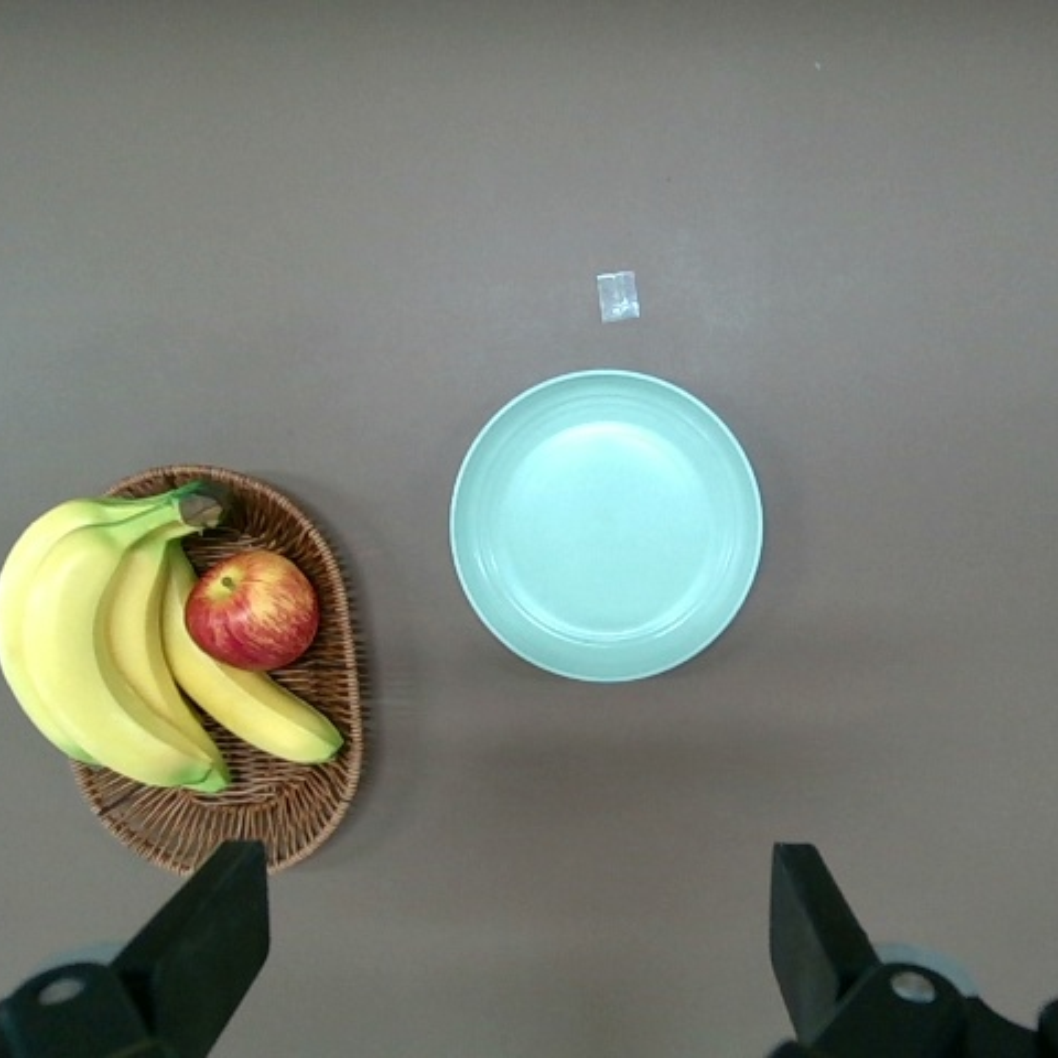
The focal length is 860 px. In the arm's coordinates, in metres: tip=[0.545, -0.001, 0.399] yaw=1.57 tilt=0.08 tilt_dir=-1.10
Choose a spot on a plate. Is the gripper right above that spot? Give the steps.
Plate: at (605, 501)
Where the gripper would land: (605, 557)
Error right in the image ≈ 0.000 m
Error up in the image ≈ 0.036 m
Image right, in the arm's axes = (cos(yaw), sin(yaw)) = (cos(1.57), sin(1.57)) = (0.001, 1.000)
Image up, in the arm's axes = (-sin(yaw), cos(yaw)) = (-1.000, 0.001)
Move = error right × image right + error up × image up = 0.000 × (0.001, 1.000) + 0.036 × (-1.000, 0.001) = (-0.036, 0.000) m
New position = tip + move = (0.545, -0.001) + (-0.036, 0.000) = (0.509, -0.001) m
Distance to move = √((-0.036)² + 0.000²) = 0.036 m
Lined up (within 0.02 m)? 0.036 ≥ 0.02, so no
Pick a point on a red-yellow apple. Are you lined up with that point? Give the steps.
Red-yellow apple: at (252, 607)
Where the gripper would land: (605, 557)
Error right in the image ≈ -0.210 m
Error up in the image ≈ -0.020 m
Image right, in the arm's axes = (cos(yaw), sin(yaw)) = (cos(1.57), sin(1.57)) = (0.001, 1.000)
Image up, in the arm's axes = (-sin(yaw), cos(yaw)) = (-1.000, 0.001)
Move = error right × image right + error up × image up = -0.210 × (0.001, 1.000) + (-0.020) × (-1.000, 0.001) = (0.020, -0.210) m
New position = tip + move = (0.545, -0.001) + (0.020, -0.210) = (0.565, -0.211) m
Distance to move = √(0.020² + (-0.210)²) = 0.211 m
Lined up (within 0.02 m)? 0.211 ≥ 0.02, so no
